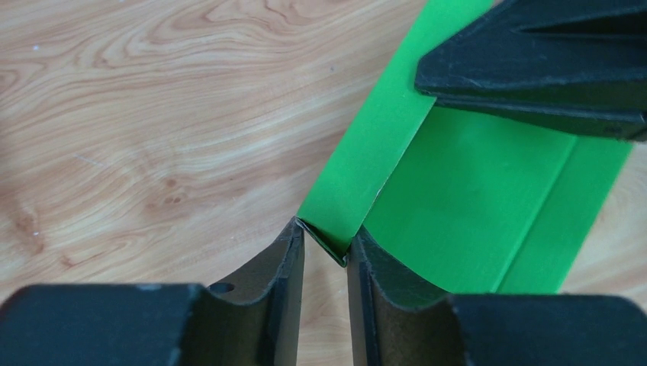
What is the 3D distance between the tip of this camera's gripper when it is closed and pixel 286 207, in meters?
0.056

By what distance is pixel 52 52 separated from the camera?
0.210 m

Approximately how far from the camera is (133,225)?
0.199 meters

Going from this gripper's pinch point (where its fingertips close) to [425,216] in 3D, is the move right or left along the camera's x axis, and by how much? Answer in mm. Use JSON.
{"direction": "right", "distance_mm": 56}

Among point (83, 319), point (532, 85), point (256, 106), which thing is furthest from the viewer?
point (256, 106)

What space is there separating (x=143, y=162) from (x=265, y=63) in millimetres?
97

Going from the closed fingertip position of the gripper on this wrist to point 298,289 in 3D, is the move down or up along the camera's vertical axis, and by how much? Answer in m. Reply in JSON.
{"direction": "down", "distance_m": 0.020}

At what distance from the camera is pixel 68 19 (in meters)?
0.213

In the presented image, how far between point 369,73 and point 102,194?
0.596ft

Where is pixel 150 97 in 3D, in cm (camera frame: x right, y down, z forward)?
(-11.3, -5.6, 20.7)

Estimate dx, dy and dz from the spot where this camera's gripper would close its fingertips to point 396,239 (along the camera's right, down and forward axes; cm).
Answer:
(3.9, 1.3, 3.7)

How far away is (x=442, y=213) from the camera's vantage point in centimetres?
18.8

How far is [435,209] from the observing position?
188mm

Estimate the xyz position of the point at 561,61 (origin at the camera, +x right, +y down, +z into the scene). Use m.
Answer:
(0.073, -0.039, 0.103)

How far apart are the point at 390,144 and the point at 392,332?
79mm

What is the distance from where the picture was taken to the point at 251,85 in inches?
8.18

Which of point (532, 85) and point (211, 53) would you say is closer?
point (532, 85)

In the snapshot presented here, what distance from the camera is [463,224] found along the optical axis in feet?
0.615

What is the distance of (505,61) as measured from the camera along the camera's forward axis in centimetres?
11.0

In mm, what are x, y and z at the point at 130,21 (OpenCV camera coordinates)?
(-130, -107, 212)

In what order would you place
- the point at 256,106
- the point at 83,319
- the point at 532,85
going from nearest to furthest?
the point at 83,319 → the point at 532,85 → the point at 256,106

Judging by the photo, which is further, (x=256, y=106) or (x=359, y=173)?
(x=256, y=106)

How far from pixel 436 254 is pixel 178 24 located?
0.703 ft

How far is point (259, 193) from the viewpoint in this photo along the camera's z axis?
0.201 m

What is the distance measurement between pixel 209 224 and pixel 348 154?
0.113 metres

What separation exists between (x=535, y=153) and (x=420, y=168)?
0.225 feet

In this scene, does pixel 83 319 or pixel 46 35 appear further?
pixel 46 35
